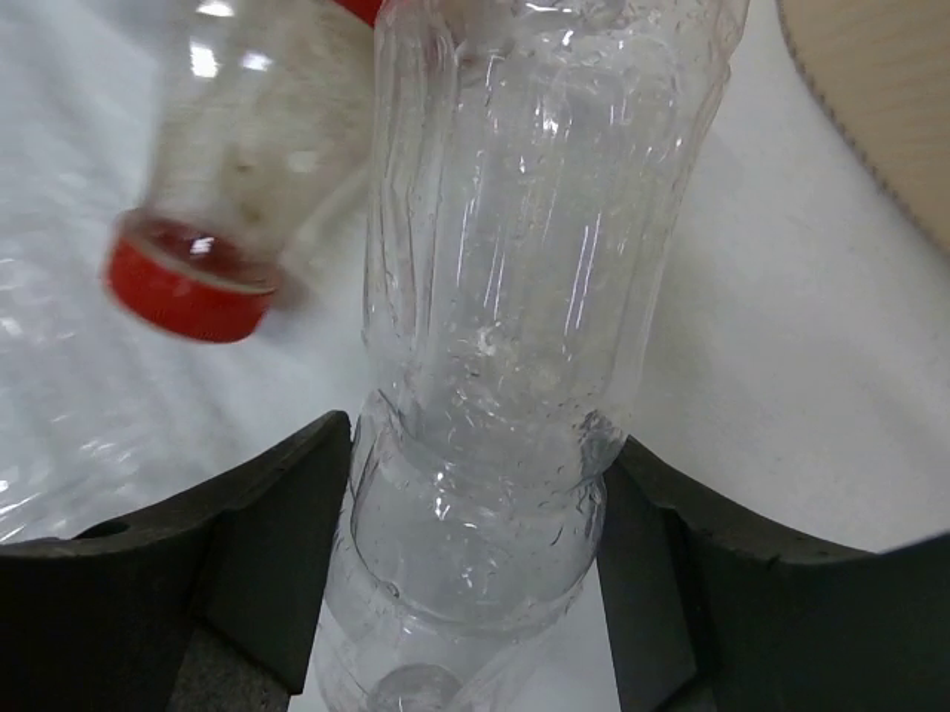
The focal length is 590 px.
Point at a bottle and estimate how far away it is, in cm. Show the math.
Position in the image: (269, 95)
Endpoints: (158, 135), (340, 183)
Apparent size = √((340 - 158)² + (183 - 135)²) = 188 px
Real size ≈ 5.2 cm
Distance from the camera = focal length × real size / apparent size = 590 × 5.2 / 188 = 16.3 cm
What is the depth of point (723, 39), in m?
0.151
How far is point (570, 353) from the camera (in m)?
0.124
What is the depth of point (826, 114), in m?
0.161
